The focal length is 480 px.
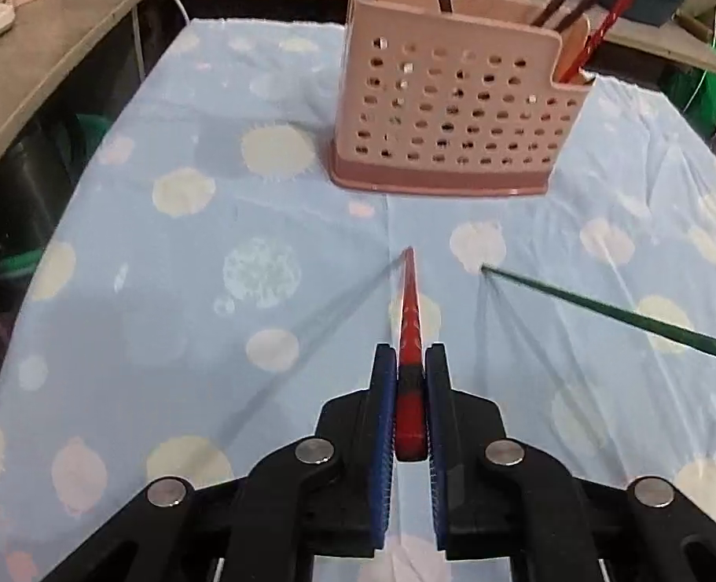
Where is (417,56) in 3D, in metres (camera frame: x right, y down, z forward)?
(0.035, -0.145, 0.273)

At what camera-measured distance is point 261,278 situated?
0.987ft

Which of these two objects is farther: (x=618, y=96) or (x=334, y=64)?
(x=618, y=96)

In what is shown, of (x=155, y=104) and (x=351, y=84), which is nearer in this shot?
(x=351, y=84)

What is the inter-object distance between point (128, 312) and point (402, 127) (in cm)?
21.9

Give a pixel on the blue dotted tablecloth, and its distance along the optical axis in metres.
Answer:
(189, 288), 0.291 metres

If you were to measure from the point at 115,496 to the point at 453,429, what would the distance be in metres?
0.210

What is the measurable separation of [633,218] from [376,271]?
0.775 ft

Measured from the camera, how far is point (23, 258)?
0.504m

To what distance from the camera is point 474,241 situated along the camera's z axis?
336 mm

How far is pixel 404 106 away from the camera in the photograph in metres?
0.304

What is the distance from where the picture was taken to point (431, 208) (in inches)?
13.81

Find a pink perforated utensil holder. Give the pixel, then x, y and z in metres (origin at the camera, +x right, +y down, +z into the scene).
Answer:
(457, 107), at (0.066, -0.123, 0.304)

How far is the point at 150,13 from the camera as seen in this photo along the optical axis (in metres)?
0.667

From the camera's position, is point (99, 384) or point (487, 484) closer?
point (487, 484)

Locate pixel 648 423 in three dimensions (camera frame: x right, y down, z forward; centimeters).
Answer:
(18.1, 9.1, 26.1)

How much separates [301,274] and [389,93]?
0.130 metres

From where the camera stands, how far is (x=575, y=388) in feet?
0.899

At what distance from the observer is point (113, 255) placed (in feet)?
0.976

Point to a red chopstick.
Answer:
(409, 303)
